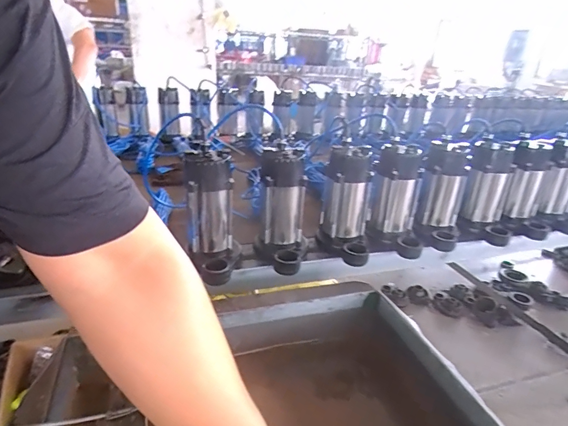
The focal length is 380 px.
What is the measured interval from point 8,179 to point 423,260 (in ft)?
3.14

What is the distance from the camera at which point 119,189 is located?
28.5 cm

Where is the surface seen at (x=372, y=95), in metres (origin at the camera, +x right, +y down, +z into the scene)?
(0.426, -0.564, 1.831)

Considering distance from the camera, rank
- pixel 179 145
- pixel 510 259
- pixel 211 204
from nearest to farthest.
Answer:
pixel 211 204
pixel 179 145
pixel 510 259

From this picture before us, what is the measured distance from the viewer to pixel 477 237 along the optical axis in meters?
0.97

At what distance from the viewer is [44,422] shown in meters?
0.46

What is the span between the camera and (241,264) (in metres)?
0.82

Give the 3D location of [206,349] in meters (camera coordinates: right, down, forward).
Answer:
(-0.063, 0.110, 0.308)

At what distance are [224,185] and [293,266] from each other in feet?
0.70

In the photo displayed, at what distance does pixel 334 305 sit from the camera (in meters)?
0.73

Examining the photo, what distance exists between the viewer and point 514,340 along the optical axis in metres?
1.71

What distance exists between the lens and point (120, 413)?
18.36 inches

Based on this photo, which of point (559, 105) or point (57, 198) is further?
point (559, 105)

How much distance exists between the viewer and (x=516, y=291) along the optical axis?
198.8 cm

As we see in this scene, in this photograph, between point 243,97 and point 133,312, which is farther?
point 243,97

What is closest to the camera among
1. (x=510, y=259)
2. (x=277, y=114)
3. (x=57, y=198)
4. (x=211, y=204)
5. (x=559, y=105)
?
(x=57, y=198)

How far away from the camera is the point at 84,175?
10.02 inches

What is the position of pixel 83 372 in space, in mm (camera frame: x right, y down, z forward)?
(-332, 264, 630)

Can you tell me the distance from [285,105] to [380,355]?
1.35 m

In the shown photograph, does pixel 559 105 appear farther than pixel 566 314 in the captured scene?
Yes

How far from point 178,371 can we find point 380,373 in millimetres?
512

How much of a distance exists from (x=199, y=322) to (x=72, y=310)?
0.10 m

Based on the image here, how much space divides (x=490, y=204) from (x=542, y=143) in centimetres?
19.9
